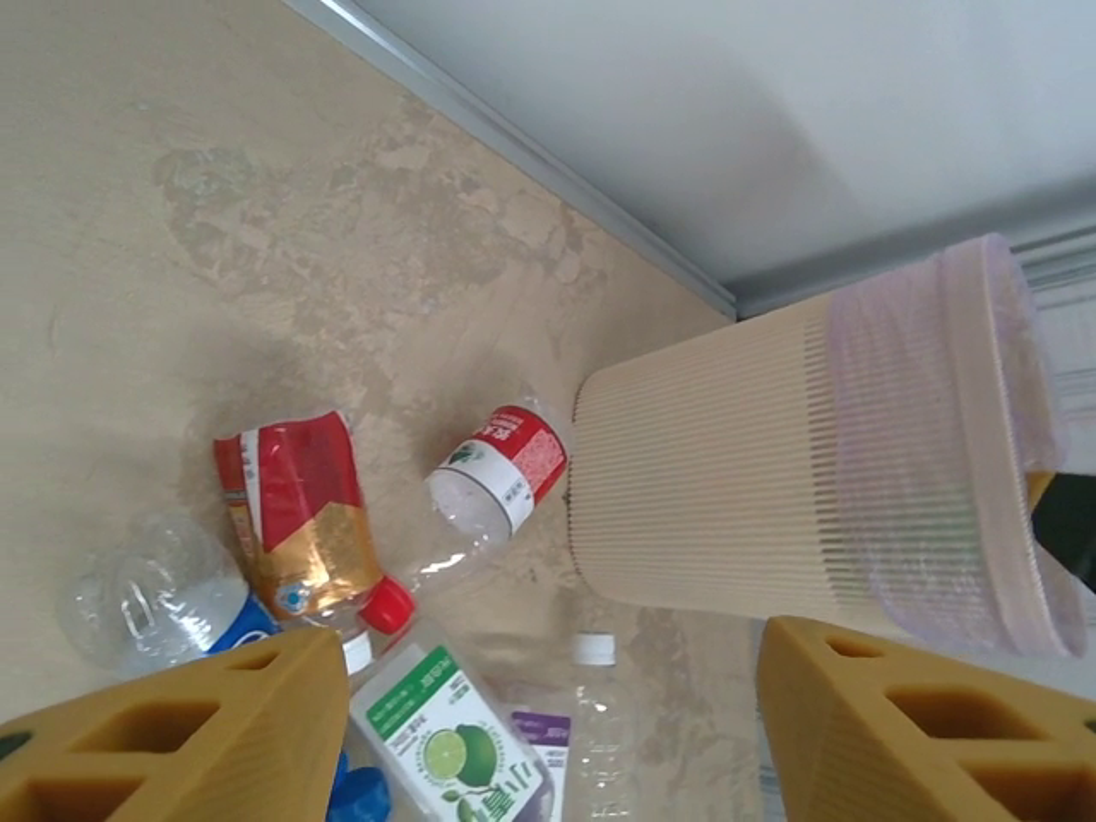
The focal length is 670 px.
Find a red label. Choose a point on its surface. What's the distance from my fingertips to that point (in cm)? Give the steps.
Where the fingertips would meet: at (546, 650), depth: about 9.4 cm
Red label: at (516, 432), depth: about 41.6 cm
Forward = object depth - fingertip depth = 41.6 - 9.4 = 32.2 cm
Right of the fingertips: about -1.6 cm
Down from the fingertips: about -1.8 cm
Total distance = sqrt(forward^2 + right^2 + down^2) = sqrt(32.2^2 + (-1.6)^2 + (-1.8)^2) = 32.3 cm
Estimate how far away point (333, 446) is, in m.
0.32
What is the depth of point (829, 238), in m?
0.81
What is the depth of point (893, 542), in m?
0.36
